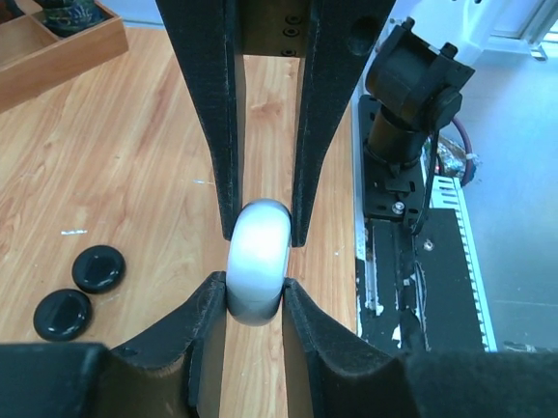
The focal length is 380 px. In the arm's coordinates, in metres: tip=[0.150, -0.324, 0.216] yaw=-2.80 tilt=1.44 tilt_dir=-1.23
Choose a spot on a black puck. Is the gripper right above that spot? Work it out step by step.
Black puck: at (63, 314)
Going straight down, the gripper lands at: (253, 281)
Offset right in the image ≈ -0.166 m
Offset up in the image ≈ 0.049 m, ignoring height (the point only appears below the landing spot because of the viewpoint)
Image right, in the arm's axes = (cos(yaw), sin(yaw)) = (cos(-2.80), sin(-2.80)) = (-0.942, -0.335)
Image up, in the arm's axes = (-sin(yaw), cos(yaw)) = (0.335, -0.942)
Move = offset right × image right + offset up × image up = -0.166 × (-0.942, -0.335) + 0.049 × (0.335, -0.942) = (0.173, 0.009) m
New position = tip + move = (0.150, -0.324) + (0.173, 0.009) = (0.323, -0.315) m
Distance to move = √(0.173² + 0.009²) = 0.173 m
Lined up (within 0.02 m)? 0.173 ≥ 0.02, so no
